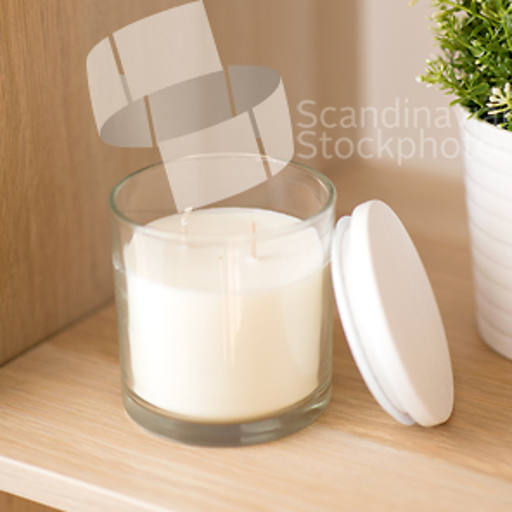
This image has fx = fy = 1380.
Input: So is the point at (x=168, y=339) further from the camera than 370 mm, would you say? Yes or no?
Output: yes
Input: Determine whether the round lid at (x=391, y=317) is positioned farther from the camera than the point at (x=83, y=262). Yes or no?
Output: no
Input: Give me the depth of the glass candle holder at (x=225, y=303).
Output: roughly 53.8 cm
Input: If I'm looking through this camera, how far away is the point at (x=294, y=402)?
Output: roughly 55.8 cm
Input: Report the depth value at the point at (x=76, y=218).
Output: roughly 64.1 cm
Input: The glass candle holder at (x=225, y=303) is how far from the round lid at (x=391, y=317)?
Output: roughly 6.6 cm
